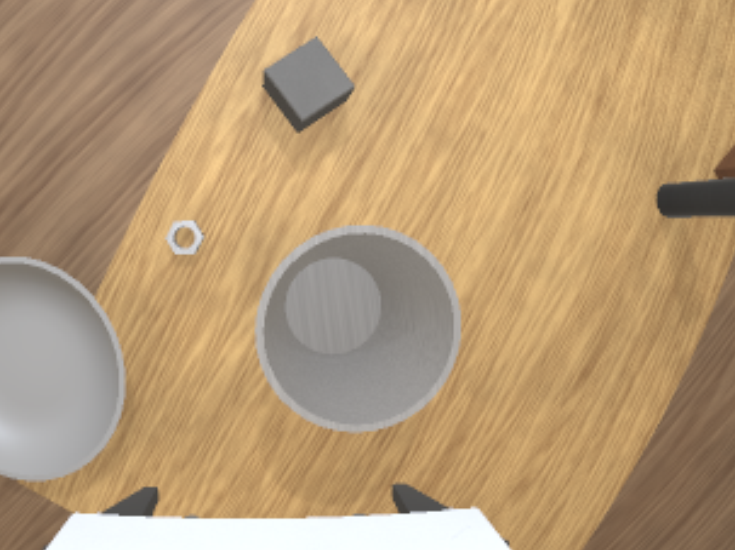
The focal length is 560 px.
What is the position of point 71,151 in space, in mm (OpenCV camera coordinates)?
(-147, -66, 251)

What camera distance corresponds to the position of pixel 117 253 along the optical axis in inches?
10.20

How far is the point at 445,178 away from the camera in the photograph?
0.289m

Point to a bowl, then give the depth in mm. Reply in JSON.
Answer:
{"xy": [23, 369], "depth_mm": 248}

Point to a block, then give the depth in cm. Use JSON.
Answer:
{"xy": [306, 83], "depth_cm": 24.3}

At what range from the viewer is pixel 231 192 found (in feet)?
0.881

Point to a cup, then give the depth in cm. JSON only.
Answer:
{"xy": [357, 328], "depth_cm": 28.1}

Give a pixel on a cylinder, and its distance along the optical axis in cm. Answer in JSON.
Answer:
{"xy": [719, 199], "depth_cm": 26.2}

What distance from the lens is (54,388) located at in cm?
25.2

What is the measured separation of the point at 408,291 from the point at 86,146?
0.174 m

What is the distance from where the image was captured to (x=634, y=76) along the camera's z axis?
0.310 meters

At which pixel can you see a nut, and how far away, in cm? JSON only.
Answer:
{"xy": [173, 236], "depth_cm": 25.6}

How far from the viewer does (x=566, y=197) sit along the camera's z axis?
0.998 ft

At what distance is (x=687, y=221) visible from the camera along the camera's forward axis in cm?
32.4

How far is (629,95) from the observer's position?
310mm

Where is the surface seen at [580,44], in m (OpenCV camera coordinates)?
(0.130, -0.136, 0.301)
